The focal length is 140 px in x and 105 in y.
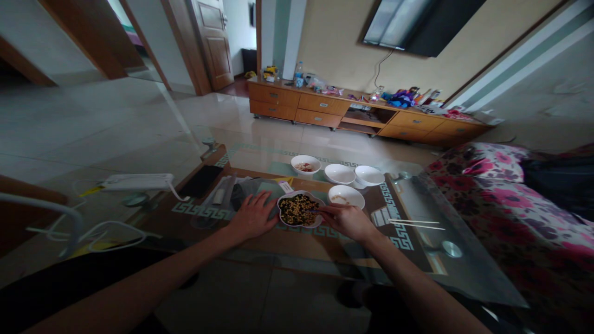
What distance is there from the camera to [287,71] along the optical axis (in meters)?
1.551

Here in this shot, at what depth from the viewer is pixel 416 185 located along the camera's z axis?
4.192ft

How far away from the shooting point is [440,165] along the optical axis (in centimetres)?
112.7

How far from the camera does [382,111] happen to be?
190.8cm

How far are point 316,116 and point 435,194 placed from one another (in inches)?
55.69

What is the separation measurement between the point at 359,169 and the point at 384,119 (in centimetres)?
176.5

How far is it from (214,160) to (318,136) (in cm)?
147.7

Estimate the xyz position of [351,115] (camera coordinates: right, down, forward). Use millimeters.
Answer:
(709, -875, 1814)

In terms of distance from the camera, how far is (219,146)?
758 mm

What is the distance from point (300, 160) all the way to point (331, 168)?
129 millimetres

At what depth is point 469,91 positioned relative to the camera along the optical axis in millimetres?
1611

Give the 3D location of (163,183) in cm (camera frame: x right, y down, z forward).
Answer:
(-38.2, 6.3, 42.3)

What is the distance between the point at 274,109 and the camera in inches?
62.44

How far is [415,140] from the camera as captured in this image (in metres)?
1.926

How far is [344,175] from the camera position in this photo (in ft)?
1.865

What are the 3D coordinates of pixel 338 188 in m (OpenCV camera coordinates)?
(0.149, 0.091, 0.488)
